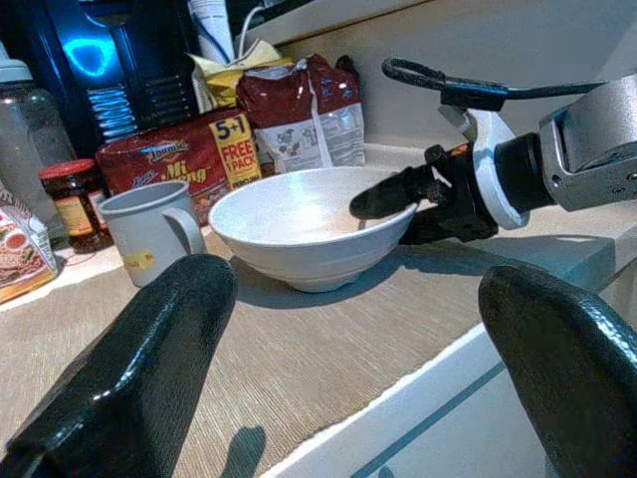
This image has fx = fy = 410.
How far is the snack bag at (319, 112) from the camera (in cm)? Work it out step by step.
Real size ≈ 15.0 cm
Edge pixels: (250, 122), (360, 107)
Size in the image = √((360 − 250)² + (122 − 107)²) = 111 px
Distance from the camera = focal length × real size / size in the image = 410 × 15.0 / 111 = 55.4 cm
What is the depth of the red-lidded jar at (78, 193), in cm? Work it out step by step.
Real size ≈ 10.6 cm
Edge pixels: (64, 162), (103, 247)
Size in the image = √((103 − 64)² + (247 − 162)²) = 94 px
Distance from the camera = focal length × real size / size in the image = 410 × 10.6 / 94 = 46.2 cm
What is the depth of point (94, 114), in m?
0.576
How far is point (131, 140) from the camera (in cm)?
44.7
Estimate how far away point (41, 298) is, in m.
0.381
